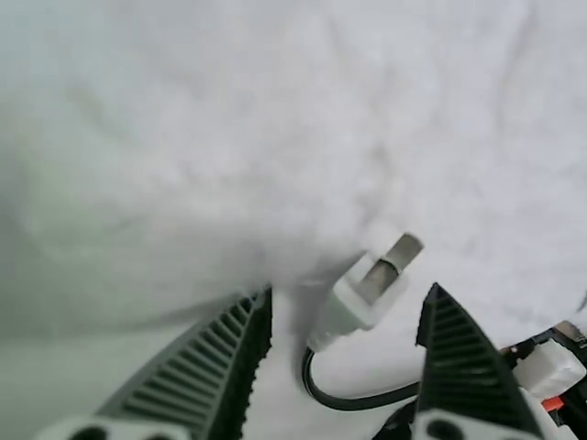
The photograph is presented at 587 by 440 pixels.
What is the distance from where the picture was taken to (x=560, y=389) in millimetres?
233

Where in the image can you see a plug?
(359, 295)

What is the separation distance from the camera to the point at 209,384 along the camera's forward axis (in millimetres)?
90
